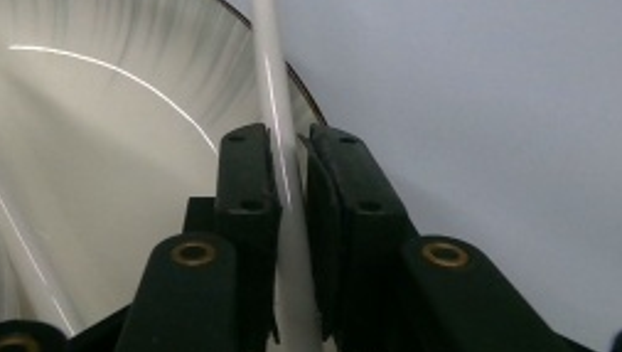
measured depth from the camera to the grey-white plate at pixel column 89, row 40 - 135 mm
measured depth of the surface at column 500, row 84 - 160 mm
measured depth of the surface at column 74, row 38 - 135 mm
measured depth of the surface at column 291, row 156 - 99 mm
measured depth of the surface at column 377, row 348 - 82 mm
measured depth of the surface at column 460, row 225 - 145 mm
